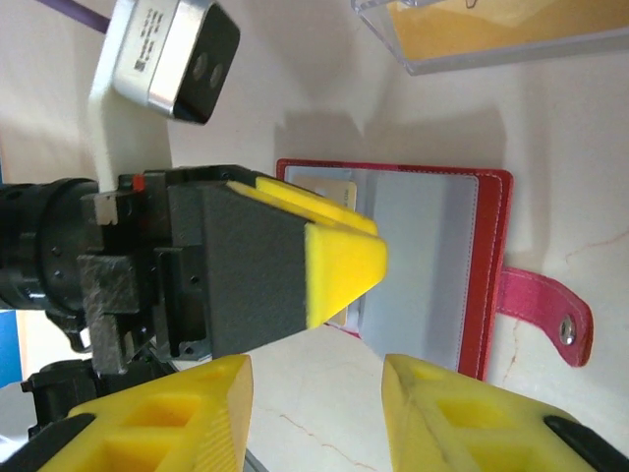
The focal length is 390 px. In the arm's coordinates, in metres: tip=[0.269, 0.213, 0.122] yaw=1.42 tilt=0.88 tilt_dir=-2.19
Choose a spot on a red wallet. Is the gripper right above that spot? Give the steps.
Red wallet: at (442, 216)
Where the gripper would land: (498, 296)
Error right in the picture ≈ -0.026 m
Error up in the picture ≈ 0.033 m
Picture right, in the arm's axes = (cos(yaw), sin(yaw)) = (cos(1.42), sin(1.42)) = (0.150, 0.989)
Picture up, in the arm's axes = (-sin(yaw), cos(yaw)) = (-0.989, 0.150)
Move = error right * picture right + error up * picture up = -0.026 * (0.150, 0.989) + 0.033 * (-0.989, 0.150) = (-0.037, -0.021) m
New position = tip + move = (0.269, 0.213) + (-0.037, -0.021) = (0.232, 0.192) m
Distance to move = sqrt((-0.037)^2 + (-0.021)^2) = 0.043 m
Lined up (within 0.02 m)? 0.043 >= 0.02, so no
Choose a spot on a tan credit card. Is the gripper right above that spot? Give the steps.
Tan credit card: at (339, 191)
Where the gripper would land: (498, 296)
Error right in the picture ≈ -0.090 m
Error up in the picture ≈ 0.046 m
Picture right, in the arm's axes = (cos(yaw), sin(yaw)) = (cos(1.42), sin(1.42)) = (0.150, 0.989)
Picture up, in the arm's axes = (-sin(yaw), cos(yaw)) = (-0.989, 0.150)
Move = error right * picture right + error up * picture up = -0.090 * (0.150, 0.989) + 0.046 * (-0.989, 0.150) = (-0.059, -0.082) m
New position = tip + move = (0.269, 0.213) + (-0.059, -0.082) = (0.210, 0.131) m
Distance to move = sqrt((-0.059)^2 + (-0.082)^2) = 0.101 m
Lined up (within 0.02 m)? 0.101 >= 0.02, so no
